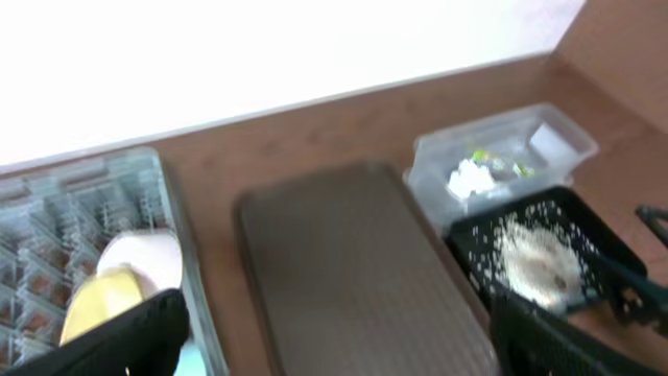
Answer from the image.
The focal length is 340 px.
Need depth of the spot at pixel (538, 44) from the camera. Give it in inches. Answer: 35.6
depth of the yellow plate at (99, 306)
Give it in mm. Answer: 313
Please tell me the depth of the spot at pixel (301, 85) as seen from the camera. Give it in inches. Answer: 27.1
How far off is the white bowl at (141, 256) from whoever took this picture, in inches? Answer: 14.8
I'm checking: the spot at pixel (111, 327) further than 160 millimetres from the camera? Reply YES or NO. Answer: NO
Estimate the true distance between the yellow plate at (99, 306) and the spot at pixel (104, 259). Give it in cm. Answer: 8.3
